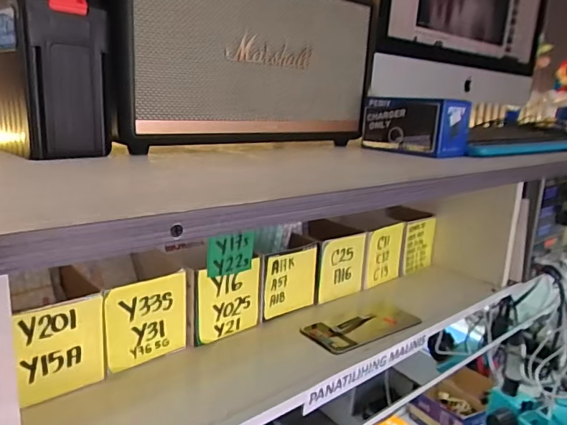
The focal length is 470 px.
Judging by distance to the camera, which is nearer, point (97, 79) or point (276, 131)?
point (97, 79)

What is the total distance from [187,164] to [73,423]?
0.268 metres

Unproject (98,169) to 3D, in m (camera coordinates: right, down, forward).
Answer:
(-0.175, -0.041, 0.450)

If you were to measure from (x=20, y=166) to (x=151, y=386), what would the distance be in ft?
0.853

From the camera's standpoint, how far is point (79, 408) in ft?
1.485

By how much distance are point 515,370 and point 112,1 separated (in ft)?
3.514

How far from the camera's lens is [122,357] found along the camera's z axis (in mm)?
483

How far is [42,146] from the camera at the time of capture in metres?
0.392

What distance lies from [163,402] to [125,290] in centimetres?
13.9

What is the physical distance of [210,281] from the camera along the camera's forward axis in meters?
0.529

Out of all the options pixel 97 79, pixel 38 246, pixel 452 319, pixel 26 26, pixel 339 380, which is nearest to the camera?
pixel 38 246

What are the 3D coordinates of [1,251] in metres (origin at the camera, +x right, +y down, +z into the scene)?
(-0.116, 0.016, 0.196)

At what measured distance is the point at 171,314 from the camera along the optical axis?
0.513m

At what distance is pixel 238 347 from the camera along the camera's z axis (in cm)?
58.0

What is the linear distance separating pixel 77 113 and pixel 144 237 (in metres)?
0.219

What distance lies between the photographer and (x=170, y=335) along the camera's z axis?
518 millimetres

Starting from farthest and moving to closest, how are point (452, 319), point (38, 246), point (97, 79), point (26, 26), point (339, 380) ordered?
point (452, 319), point (339, 380), point (97, 79), point (26, 26), point (38, 246)

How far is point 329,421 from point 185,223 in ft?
6.882

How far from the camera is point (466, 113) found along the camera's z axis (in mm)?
554

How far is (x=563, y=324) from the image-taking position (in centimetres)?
81.6

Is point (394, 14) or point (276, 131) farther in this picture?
point (394, 14)

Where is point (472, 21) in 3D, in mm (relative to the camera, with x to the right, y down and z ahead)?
(302, -305, 759)

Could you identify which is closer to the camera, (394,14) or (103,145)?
(103,145)
